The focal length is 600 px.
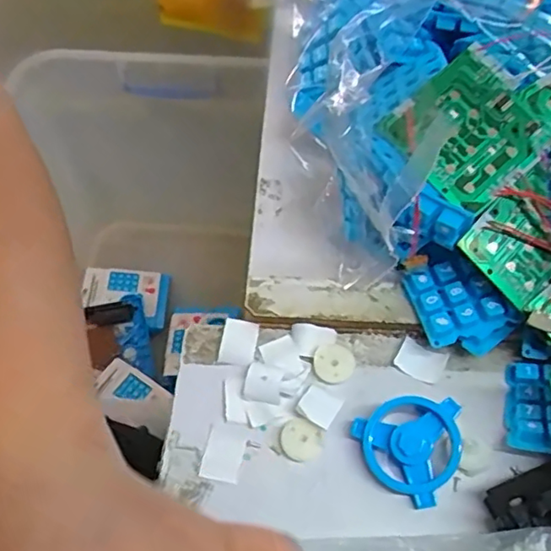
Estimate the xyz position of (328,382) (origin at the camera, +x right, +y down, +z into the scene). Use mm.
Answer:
(30, 60, 333)

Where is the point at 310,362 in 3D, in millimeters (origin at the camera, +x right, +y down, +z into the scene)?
(20, 50, 338)

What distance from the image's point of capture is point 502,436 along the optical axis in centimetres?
31.4

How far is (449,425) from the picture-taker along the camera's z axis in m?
0.300

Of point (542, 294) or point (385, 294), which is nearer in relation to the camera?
point (542, 294)

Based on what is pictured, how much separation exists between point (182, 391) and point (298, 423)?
0.225ft

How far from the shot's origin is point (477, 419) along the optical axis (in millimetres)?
322

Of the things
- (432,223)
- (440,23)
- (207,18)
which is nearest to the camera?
(432,223)

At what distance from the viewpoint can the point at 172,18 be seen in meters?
1.650

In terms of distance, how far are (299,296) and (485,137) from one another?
0.442 ft

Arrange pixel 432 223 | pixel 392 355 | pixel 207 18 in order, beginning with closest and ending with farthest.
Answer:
pixel 432 223 → pixel 392 355 → pixel 207 18

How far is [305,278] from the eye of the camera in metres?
0.362

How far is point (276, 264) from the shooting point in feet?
1.218

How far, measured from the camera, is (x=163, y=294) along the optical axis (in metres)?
1.149

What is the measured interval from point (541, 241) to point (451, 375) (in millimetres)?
88

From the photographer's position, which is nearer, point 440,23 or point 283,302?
point 283,302

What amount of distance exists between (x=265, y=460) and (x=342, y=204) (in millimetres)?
154

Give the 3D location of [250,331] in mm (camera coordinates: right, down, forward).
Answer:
(-15, 33, 353)

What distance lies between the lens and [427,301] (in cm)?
33.6

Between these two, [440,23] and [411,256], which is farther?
[440,23]

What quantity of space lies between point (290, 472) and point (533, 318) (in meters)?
0.149

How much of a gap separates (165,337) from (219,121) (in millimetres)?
507

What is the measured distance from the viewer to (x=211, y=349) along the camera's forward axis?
1.144 feet
